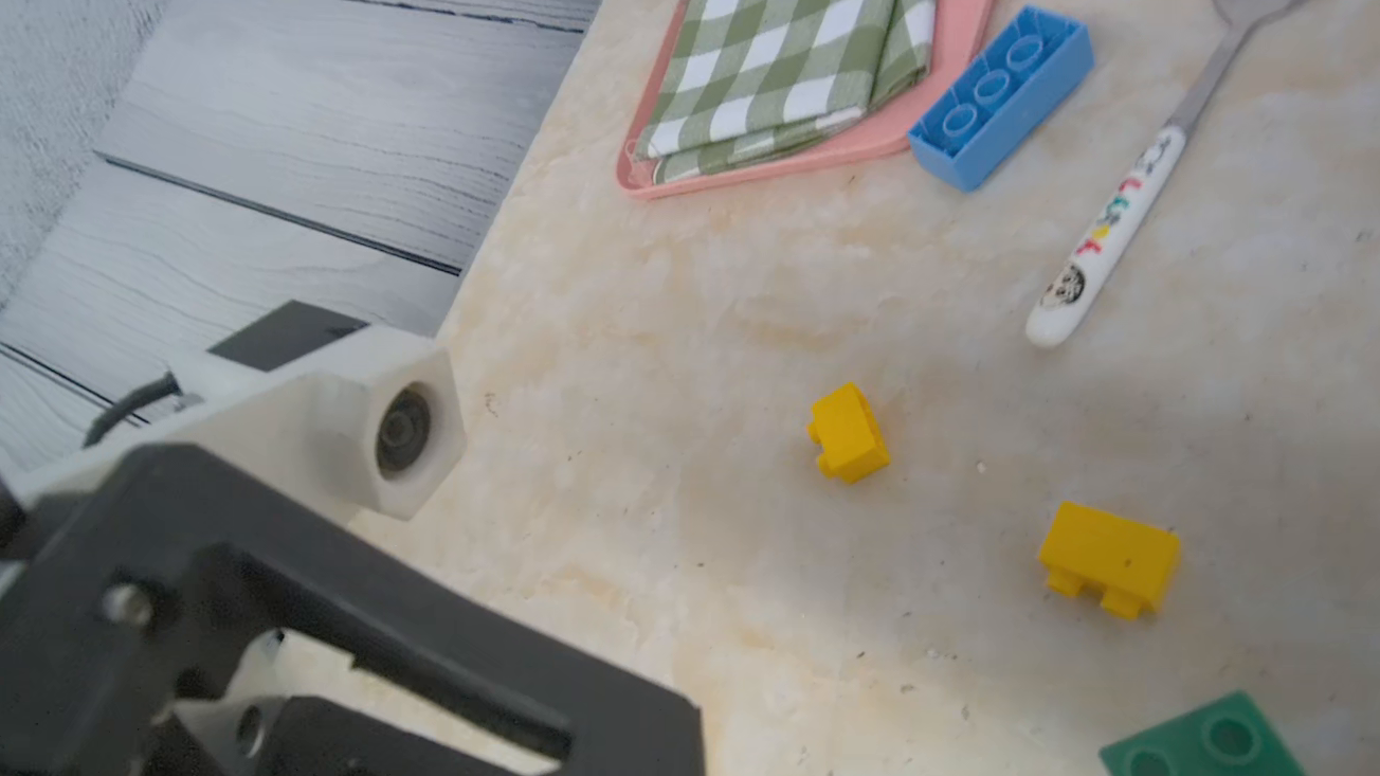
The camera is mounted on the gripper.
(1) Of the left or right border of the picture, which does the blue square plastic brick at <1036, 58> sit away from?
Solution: left
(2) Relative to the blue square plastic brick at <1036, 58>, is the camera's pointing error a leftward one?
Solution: yes
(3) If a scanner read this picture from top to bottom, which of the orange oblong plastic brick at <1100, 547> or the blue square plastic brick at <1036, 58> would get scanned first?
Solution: the blue square plastic brick
